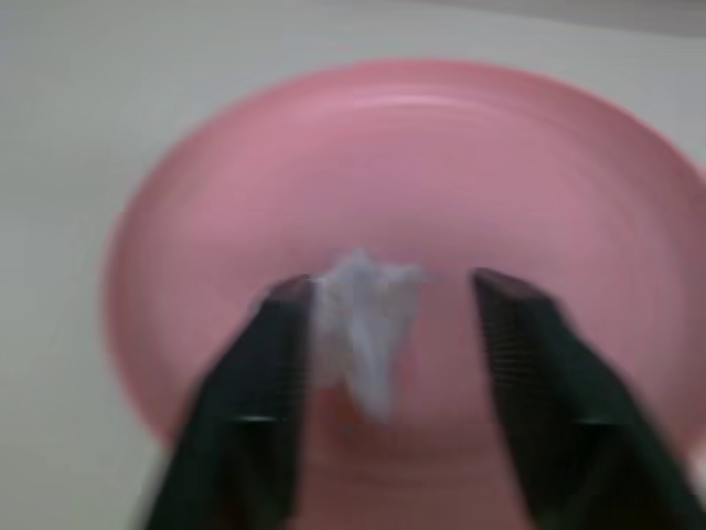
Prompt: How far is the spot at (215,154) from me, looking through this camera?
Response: 0.206 m

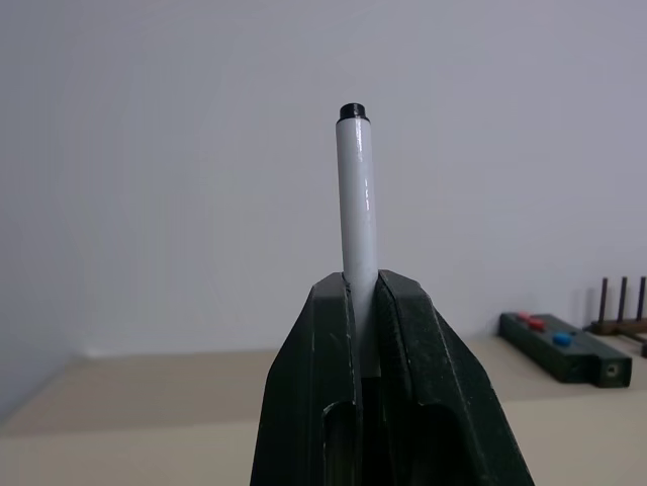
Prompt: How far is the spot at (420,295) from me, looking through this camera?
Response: 0.078 m

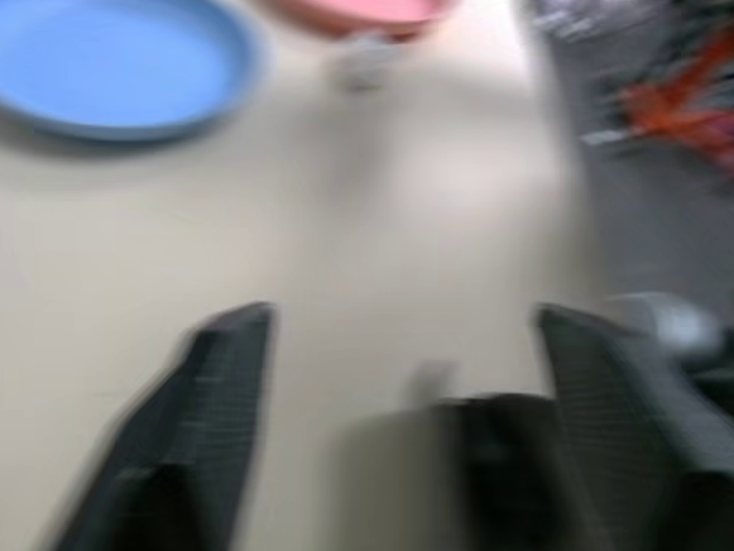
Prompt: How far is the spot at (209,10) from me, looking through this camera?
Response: 0.377 m

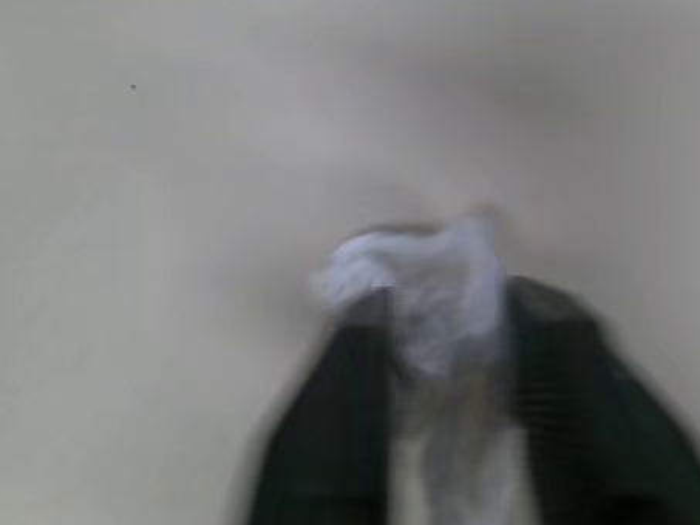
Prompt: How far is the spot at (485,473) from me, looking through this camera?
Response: 0.086 m

